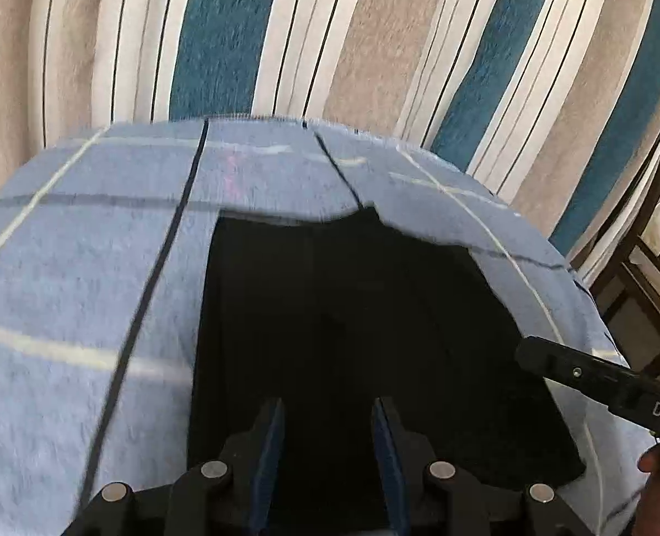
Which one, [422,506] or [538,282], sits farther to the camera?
[538,282]

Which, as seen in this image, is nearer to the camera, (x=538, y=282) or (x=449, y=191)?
(x=538, y=282)

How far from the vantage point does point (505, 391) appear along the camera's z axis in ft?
0.58

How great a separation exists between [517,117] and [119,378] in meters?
0.76

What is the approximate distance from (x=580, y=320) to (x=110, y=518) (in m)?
0.40

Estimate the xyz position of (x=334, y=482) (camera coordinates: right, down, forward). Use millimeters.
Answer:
(2, 89, 122)

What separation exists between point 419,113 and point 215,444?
632 millimetres

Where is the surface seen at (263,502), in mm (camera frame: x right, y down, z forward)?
(-16, 54, 65)

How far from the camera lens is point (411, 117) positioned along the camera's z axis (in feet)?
1.90

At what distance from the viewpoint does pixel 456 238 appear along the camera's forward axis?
0.33 m

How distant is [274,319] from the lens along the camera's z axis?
0.18 meters

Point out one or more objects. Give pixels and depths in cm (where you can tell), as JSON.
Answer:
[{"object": "striped curtain", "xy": [331, 20]}, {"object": "blue checked cloth", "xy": [55, 323], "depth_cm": 14.7}, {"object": "folded black pants", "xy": [359, 335], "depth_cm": 18.3}]

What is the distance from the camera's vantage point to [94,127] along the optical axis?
0.43 metres

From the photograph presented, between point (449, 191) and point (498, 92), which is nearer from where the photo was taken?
point (449, 191)

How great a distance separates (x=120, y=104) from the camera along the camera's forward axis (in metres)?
0.43

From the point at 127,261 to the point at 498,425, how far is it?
0.25 metres

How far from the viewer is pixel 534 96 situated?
54.0 centimetres

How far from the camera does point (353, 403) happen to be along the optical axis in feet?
0.49
